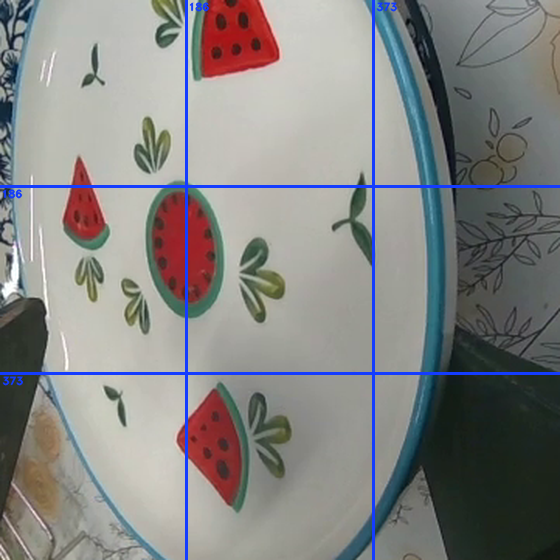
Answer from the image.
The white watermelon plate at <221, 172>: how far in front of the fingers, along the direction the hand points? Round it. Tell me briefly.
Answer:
Approx. 4 cm.
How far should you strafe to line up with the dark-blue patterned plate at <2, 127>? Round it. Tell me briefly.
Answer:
Close to 9 cm left.
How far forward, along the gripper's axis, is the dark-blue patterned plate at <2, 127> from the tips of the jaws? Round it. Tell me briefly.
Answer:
12 cm ahead.
